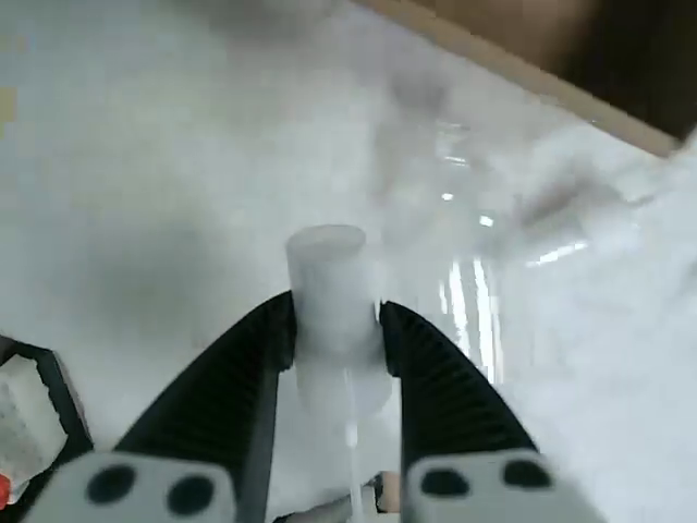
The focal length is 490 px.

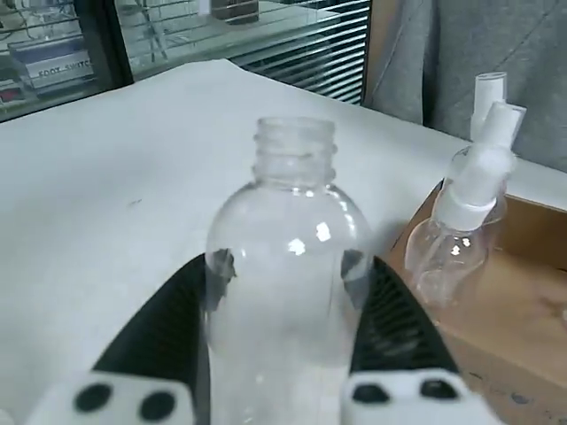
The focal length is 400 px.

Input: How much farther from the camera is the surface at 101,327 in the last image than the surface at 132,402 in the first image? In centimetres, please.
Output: 4.9
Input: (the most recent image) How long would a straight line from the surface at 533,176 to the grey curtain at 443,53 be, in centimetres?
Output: 16.8
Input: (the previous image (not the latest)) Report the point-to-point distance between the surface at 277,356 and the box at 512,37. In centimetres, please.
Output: 14.7
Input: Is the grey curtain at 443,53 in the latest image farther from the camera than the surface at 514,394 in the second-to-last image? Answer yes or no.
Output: Yes.
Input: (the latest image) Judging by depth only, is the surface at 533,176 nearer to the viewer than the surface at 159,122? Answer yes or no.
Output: Yes.
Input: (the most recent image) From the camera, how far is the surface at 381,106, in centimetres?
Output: 55.5
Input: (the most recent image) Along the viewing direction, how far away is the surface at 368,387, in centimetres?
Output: 7.8
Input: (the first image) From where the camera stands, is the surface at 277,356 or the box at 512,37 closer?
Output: surface at 277,356
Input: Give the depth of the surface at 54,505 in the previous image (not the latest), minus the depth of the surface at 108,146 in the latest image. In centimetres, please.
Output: -46.2
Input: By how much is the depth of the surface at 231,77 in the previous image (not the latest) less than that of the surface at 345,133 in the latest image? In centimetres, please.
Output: 36.6
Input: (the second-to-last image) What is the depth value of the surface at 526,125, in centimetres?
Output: 19.0
